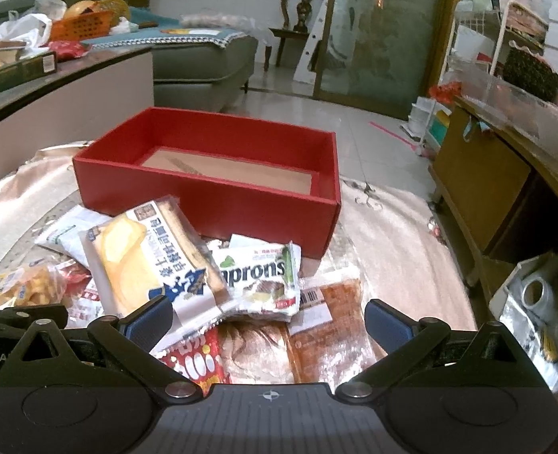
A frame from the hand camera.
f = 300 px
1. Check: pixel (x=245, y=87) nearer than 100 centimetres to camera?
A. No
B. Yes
A
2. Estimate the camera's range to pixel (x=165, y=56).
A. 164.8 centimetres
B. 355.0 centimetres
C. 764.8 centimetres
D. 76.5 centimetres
D
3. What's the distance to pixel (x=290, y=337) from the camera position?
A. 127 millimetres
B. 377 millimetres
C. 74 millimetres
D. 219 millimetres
D
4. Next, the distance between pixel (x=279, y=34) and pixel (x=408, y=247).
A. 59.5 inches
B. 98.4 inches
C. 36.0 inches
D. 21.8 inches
B
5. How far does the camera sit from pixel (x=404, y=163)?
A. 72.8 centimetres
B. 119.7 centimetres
B
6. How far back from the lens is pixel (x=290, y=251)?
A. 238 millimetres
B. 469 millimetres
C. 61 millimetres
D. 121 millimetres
A
